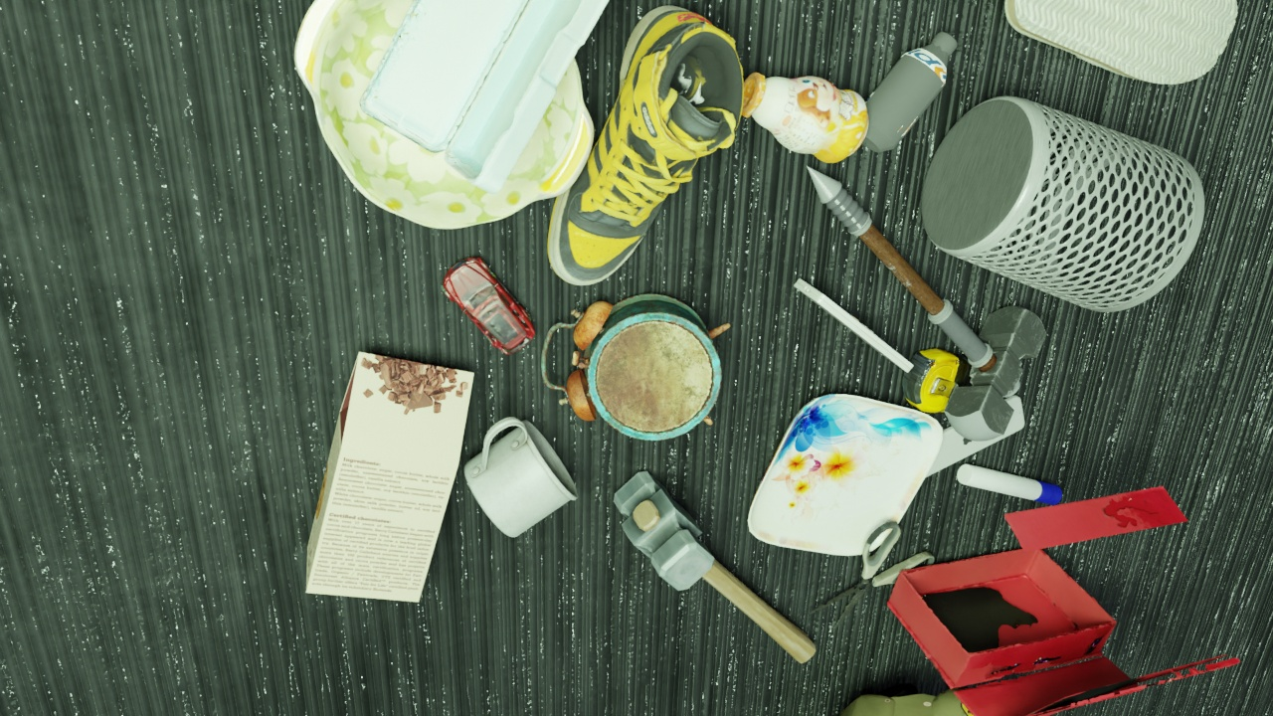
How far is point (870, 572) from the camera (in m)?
1.02
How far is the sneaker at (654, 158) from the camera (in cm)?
71.0
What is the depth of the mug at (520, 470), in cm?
79.8
